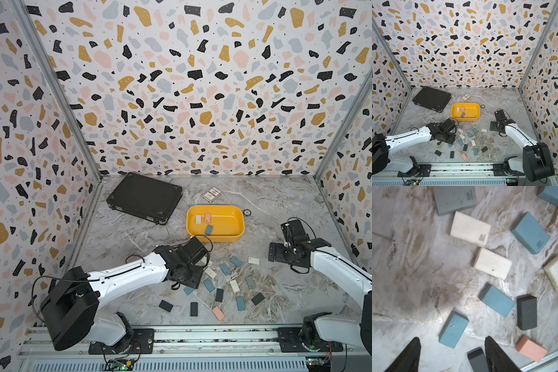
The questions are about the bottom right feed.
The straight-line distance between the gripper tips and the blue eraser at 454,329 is five centimetres.
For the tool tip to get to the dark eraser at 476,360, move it three centimetres to the right, eight centimetres down and three centimetres forward.
